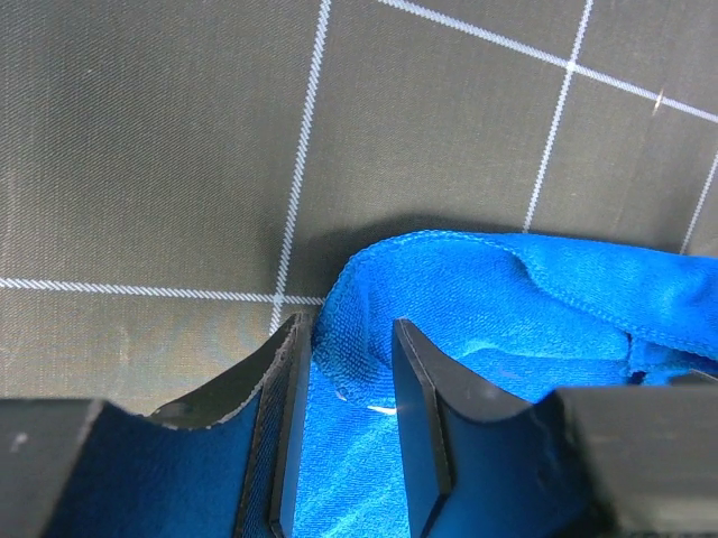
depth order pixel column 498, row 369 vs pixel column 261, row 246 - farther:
pixel column 498, row 369
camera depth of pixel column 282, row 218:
16 centimetres
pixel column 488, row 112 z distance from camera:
17 centimetres
